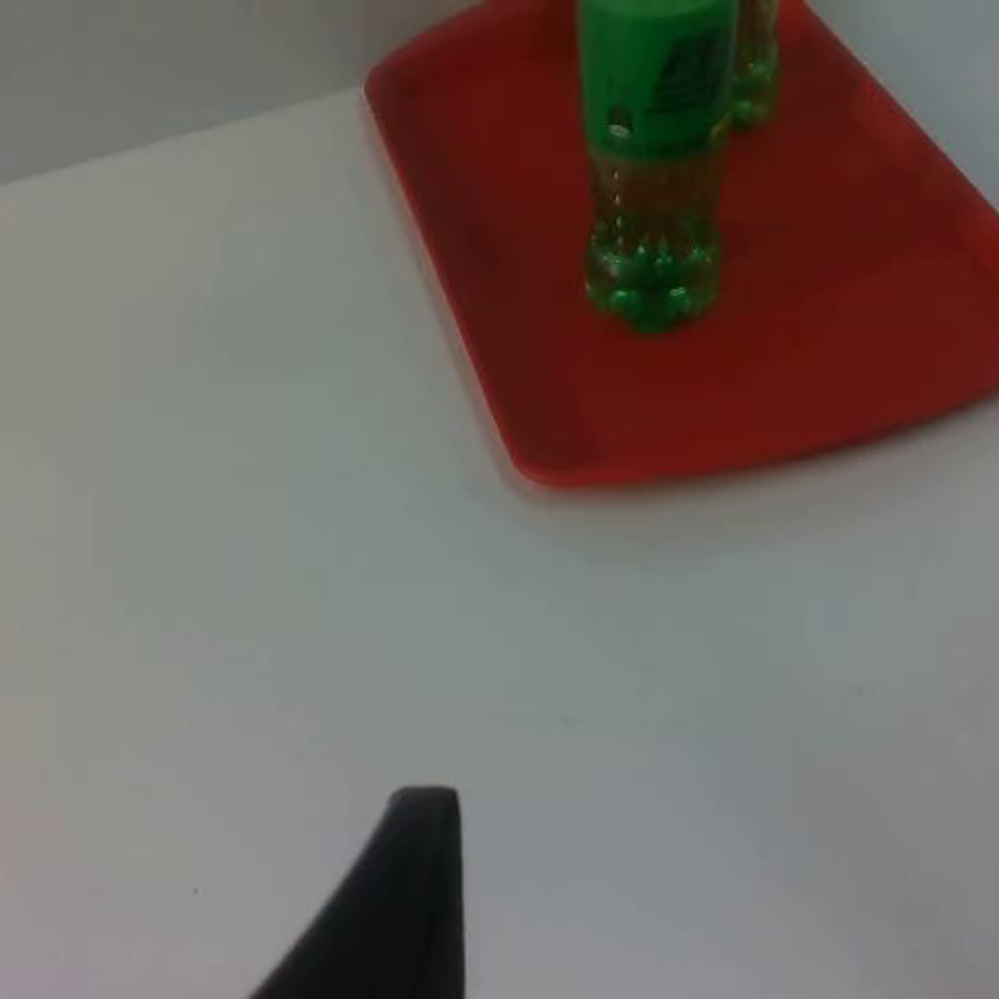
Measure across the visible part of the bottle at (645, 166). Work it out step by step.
Real span: about 5.5 cm
Endpoints: (592, 166), (723, 166)
Apparent span = 723 - 592 = 131 px
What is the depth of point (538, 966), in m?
0.407
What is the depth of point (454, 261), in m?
0.627
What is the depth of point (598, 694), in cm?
46.9
